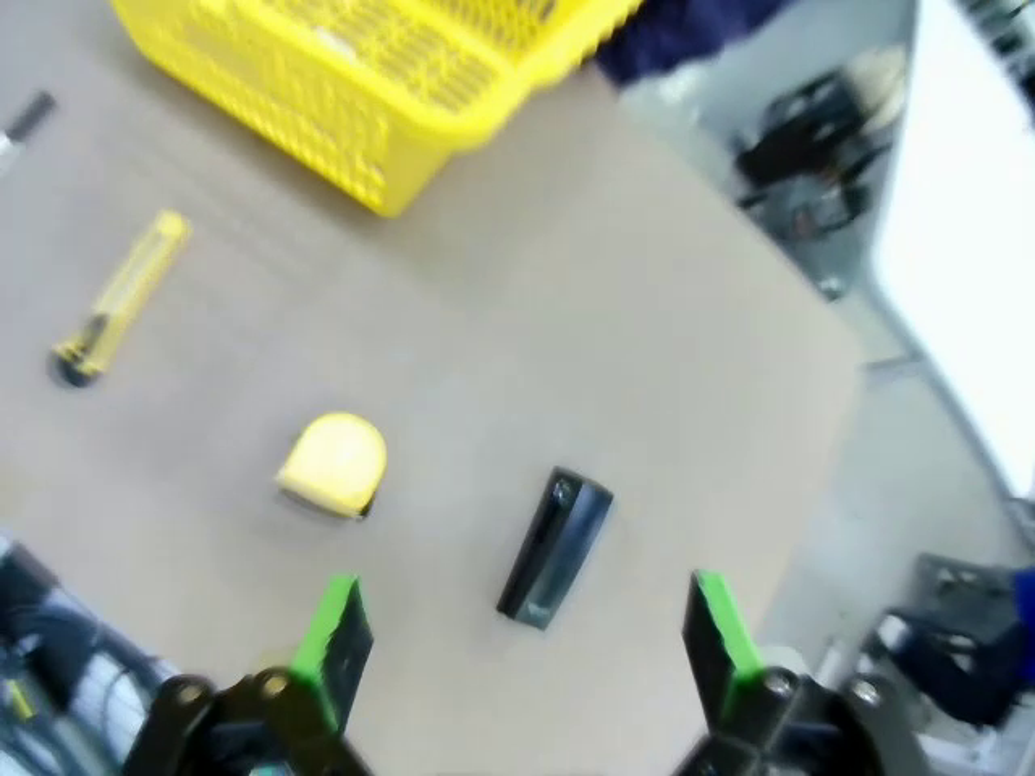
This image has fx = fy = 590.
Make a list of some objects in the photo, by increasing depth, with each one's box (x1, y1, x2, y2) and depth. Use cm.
yellow plastic basket: [112, 0, 639, 215]; 22.6 cm
yellow utility knife: [53, 210, 191, 386]; 32.3 cm
black stapler: [496, 467, 613, 629]; 38.5 cm
white table: [0, 0, 857, 776]; 45.7 cm
white table: [872, 0, 1035, 498]; 73.9 cm

